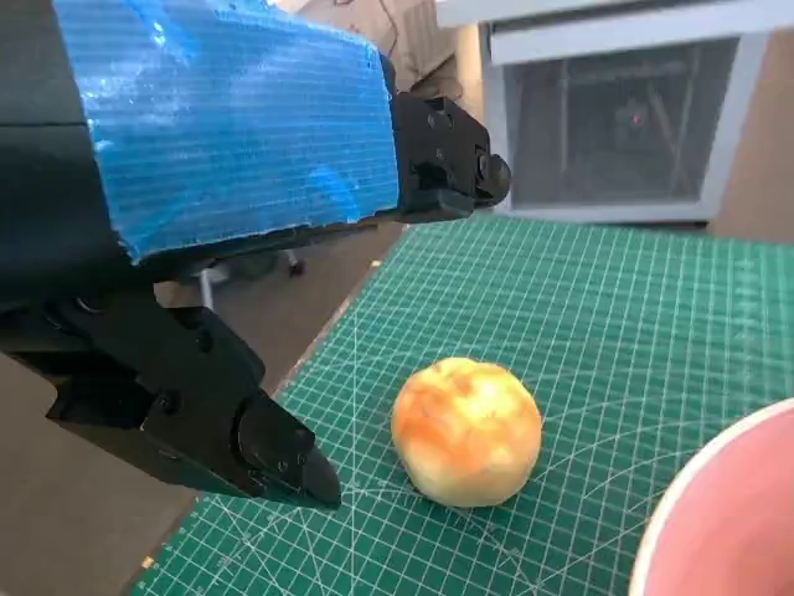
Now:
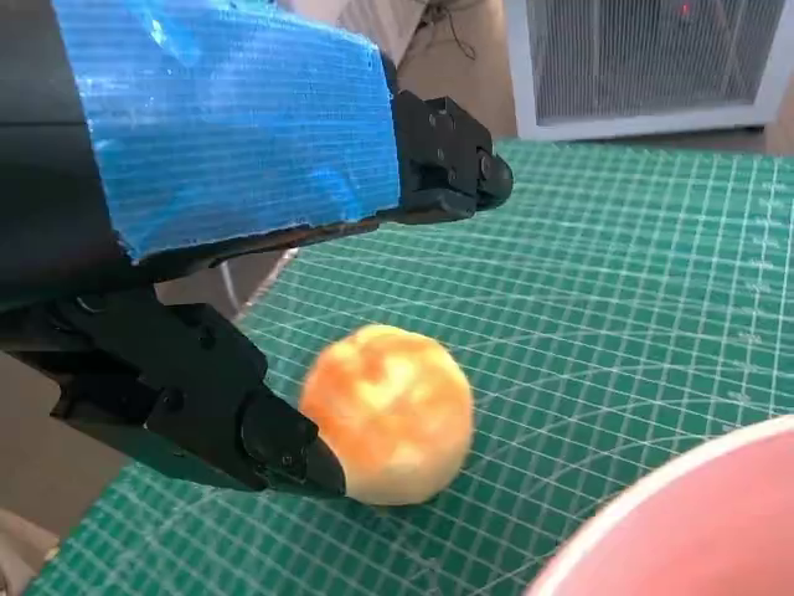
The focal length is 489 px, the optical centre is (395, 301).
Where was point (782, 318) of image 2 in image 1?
[766, 361]
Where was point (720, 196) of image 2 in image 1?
[707, 269]
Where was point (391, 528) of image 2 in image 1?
[475, 526]
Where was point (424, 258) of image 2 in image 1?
[466, 309]
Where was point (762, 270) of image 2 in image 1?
[746, 325]
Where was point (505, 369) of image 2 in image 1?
[554, 398]
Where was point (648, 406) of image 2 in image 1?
[674, 426]
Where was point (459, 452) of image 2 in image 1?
[532, 461]
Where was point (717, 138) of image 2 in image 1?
[669, 229]
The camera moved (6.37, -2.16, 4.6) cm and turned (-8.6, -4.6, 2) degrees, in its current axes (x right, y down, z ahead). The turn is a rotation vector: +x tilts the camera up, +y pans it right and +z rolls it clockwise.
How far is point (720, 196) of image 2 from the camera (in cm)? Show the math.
Same point in image 1: (707, 269)
Lens distortion: small
Corrected for the turn = (707, 269) rotated by (8.6, 4.6, -2) degrees = (771, 177)
Parallax in x = 771 - 720 = 51 px
Pixels from centre = 771 - 395 = 376 px
Depth = (focal length × move right - pixels from centre × move ahead) / parallax = (489 × 6.37 - 376 × 4.6) / 51 = (3114.93 - 1729.6) / 51 = 1385.33 / 51 = 27.2 cm
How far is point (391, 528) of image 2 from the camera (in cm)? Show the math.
Same point in image 1: (475, 526)
Lens distortion: small
Corrected for the turn = (475, 526) rotated by (8.6, 4.6, -2) degrees = (517, 442)
Parallax in x = 517 - 391 = 126 px
Pixels from centre = 517 - 395 = 122 px
Depth = (focal length × move right - pixels from centre × move ahead) / parallax = (489 × 6.37 - 122 × 4.6) / 126 = (3114.93 - 561.2) / 126 = 2553.73 / 126 = 20.3 cm
